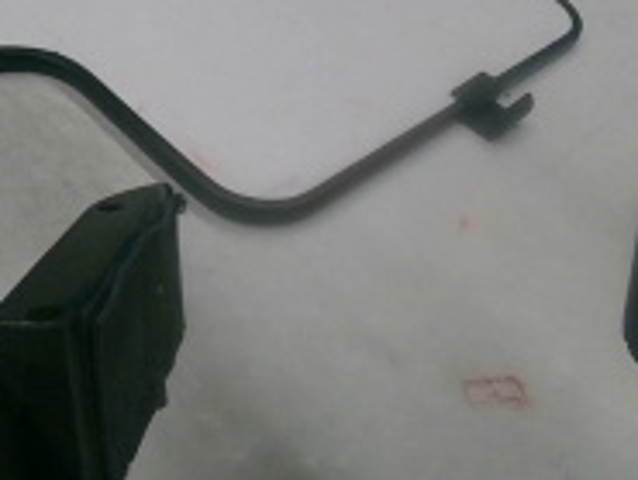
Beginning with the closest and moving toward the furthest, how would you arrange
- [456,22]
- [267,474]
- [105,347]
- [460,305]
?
[105,347], [267,474], [460,305], [456,22]

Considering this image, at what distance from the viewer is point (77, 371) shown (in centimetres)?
7.0

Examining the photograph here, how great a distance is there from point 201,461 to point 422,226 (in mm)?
77

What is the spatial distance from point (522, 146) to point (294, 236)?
0.250 ft

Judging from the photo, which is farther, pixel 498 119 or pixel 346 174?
pixel 498 119

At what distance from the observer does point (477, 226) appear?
183 mm

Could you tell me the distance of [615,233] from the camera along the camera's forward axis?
7.52 inches

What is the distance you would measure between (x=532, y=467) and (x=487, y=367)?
0.022m

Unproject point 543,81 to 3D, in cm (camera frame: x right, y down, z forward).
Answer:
(7.0, -4.9, 22.8)

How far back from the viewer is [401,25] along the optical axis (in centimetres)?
22.7

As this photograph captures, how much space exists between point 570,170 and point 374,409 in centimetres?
9.7

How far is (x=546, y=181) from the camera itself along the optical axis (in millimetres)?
199

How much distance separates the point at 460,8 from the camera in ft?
0.784

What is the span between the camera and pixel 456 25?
232 millimetres

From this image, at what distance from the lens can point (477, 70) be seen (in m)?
0.219

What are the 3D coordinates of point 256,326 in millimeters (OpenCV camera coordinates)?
(-12, 17, 153)

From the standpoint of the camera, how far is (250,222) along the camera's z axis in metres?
0.170

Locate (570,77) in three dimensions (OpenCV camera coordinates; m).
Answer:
(0.080, -0.051, 0.232)

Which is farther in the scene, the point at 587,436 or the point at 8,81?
the point at 8,81

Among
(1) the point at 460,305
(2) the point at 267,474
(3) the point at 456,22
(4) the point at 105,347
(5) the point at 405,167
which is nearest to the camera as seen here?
(4) the point at 105,347

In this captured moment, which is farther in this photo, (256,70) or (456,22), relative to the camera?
(456,22)

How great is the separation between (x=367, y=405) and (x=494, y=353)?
0.032 meters

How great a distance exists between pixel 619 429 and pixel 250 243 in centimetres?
8.7
